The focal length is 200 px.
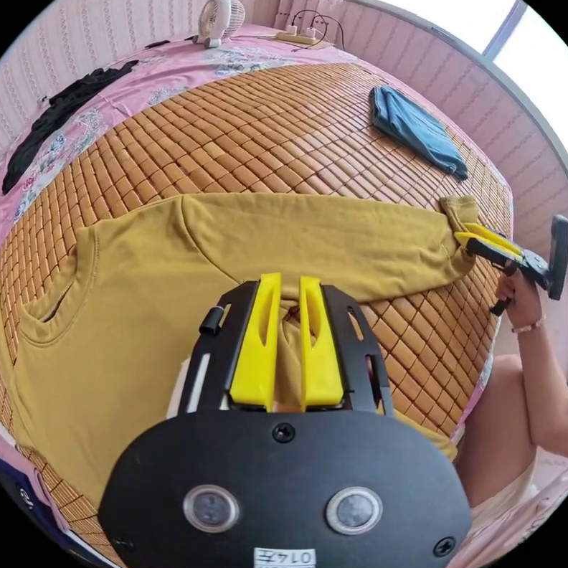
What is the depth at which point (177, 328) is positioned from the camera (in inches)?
8.69

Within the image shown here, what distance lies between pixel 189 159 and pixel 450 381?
1.938ft

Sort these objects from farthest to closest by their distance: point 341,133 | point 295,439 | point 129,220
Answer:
point 341,133 > point 129,220 > point 295,439

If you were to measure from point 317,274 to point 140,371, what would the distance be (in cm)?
25.5

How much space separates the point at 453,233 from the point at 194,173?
0.509 m

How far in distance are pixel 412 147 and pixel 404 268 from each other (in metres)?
0.369

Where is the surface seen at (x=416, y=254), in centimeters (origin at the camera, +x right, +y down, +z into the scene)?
(21.6, -4.6, 28.7)

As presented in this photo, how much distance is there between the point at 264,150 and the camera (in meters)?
0.320

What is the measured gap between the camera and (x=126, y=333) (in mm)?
209

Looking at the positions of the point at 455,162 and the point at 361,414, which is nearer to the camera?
the point at 361,414

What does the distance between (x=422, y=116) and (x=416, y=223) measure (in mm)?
490

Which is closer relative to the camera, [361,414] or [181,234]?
[361,414]

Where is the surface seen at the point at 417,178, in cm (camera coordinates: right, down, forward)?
(30.6, -24.0, 36.2)

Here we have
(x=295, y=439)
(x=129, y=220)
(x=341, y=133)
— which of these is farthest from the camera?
(x=341, y=133)

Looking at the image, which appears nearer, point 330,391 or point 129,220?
point 330,391

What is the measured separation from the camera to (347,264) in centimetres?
26.3

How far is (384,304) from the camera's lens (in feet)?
0.870

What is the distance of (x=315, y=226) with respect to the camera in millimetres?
274

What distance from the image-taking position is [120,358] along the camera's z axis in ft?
0.652

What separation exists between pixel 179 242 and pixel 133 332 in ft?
0.430

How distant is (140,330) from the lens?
8.38 inches

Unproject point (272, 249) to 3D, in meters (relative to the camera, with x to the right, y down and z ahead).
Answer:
(-0.015, -0.045, 0.260)

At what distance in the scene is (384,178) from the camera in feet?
1.138
